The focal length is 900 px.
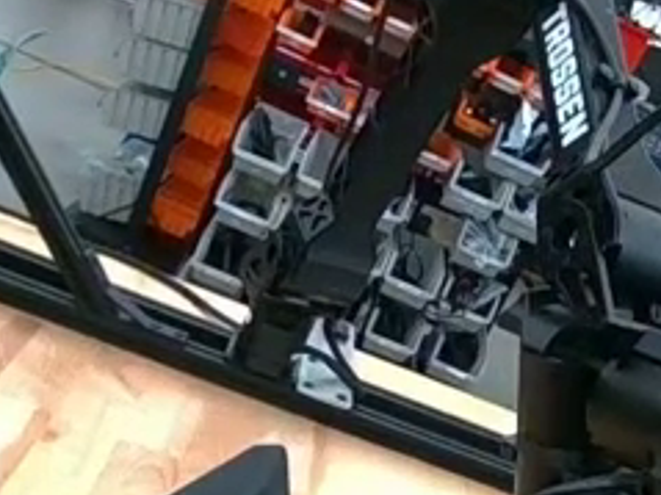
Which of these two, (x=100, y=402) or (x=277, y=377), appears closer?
(x=100, y=402)

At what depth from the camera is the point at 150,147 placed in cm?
289.1

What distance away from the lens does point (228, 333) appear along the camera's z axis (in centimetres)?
80.4

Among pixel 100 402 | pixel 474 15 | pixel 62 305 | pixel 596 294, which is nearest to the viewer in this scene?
pixel 596 294

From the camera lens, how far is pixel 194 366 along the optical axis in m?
0.757

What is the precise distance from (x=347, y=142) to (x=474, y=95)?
1.698 m

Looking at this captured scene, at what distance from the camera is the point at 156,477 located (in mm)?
606

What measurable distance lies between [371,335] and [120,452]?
6.089ft

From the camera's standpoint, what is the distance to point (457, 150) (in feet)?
7.749

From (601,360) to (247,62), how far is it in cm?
222.7

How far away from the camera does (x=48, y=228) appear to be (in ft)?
2.404

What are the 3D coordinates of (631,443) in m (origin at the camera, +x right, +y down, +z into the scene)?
(0.134, 0.087, 0.381)

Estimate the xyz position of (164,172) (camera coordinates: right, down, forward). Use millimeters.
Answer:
(-492, -218, 2785)

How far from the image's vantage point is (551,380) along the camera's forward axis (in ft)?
1.419

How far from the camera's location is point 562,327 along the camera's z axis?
428mm

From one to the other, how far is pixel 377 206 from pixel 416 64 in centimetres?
11.7

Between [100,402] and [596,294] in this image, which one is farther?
[100,402]

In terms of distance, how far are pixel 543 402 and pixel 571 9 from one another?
0.235 metres

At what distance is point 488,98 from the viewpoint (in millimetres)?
2301

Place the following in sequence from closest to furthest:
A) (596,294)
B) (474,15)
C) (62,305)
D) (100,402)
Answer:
(596,294), (474,15), (100,402), (62,305)

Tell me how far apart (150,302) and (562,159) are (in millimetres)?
456

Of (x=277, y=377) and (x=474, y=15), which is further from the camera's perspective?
(x=277, y=377)

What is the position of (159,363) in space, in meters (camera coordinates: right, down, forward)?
(-0.141, 0.098, 0.756)
